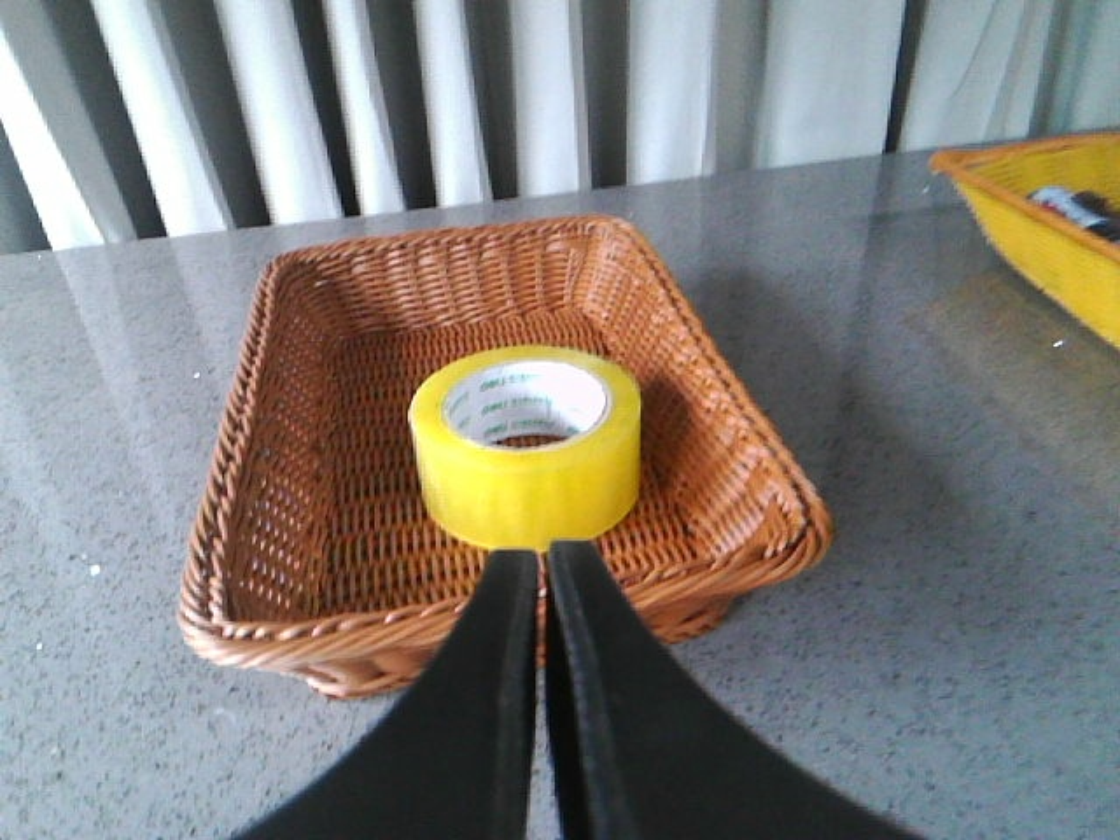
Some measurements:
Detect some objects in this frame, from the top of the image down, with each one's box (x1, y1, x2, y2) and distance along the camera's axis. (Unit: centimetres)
- white curtain: [0, 0, 1120, 252], 73.7 cm
- yellow basket: [929, 133, 1120, 348], 52.6 cm
- brown basket: [178, 217, 831, 696], 39.6 cm
- yellow tape roll: [410, 345, 640, 550], 46.0 cm
- black object: [546, 542, 914, 840], 6.7 cm
- black object: [240, 551, 537, 840], 6.7 cm

